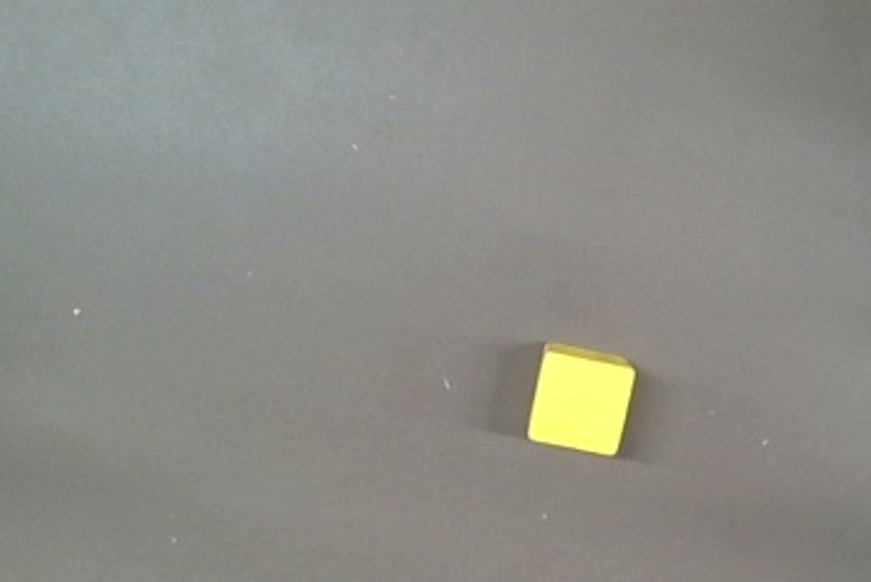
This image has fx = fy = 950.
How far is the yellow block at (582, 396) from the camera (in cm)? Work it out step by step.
True size: about 5.4 cm
Edges: (572, 447), (592, 351)
Size in pixels = sqrt((592 - 572)^2 + (447 - 351)^2) = 98 px
Depth = focal length * true size / size in pixels = 950 * 5.4 / 98 = 52.3 cm
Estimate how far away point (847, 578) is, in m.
0.58
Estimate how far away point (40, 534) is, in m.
0.58
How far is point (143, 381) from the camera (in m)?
0.56
